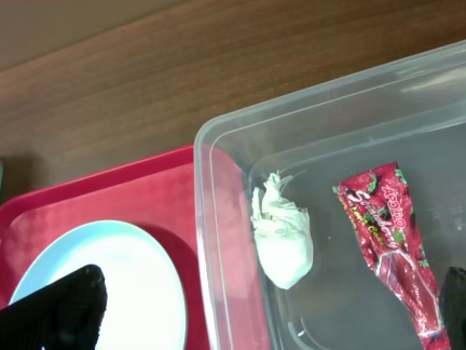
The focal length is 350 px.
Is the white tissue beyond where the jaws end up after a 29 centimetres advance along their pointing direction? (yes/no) No
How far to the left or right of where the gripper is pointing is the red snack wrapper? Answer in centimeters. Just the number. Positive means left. -8.0
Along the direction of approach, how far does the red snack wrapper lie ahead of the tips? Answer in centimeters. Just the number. 17.2
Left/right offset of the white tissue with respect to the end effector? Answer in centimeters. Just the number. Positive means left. -0.4
